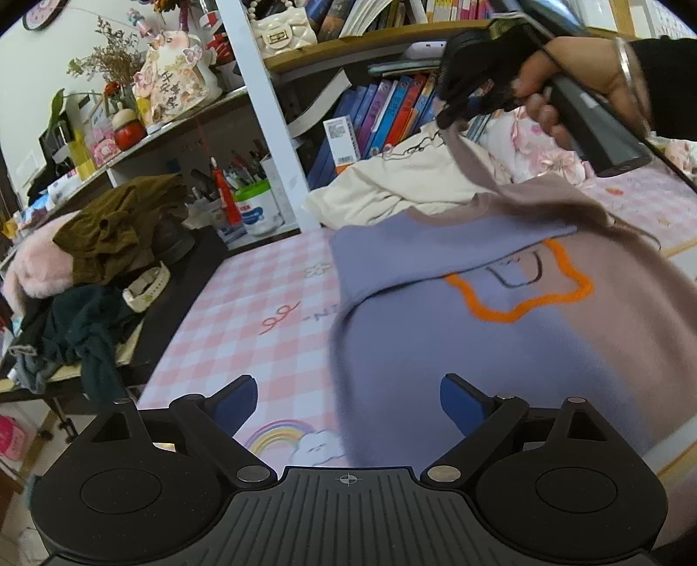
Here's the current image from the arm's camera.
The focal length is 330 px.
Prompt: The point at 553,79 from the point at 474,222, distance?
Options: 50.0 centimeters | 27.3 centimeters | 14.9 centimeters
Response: 27.3 centimeters

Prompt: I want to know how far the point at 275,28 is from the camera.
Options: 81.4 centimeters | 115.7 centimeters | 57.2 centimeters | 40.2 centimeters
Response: 40.2 centimeters

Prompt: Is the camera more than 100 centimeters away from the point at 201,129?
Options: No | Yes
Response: No

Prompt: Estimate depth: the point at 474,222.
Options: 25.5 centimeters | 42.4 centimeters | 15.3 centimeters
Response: 42.4 centimeters

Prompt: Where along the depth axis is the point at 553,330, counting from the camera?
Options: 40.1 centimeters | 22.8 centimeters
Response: 22.8 centimeters

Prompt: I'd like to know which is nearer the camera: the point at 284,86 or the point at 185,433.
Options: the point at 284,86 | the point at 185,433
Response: the point at 185,433

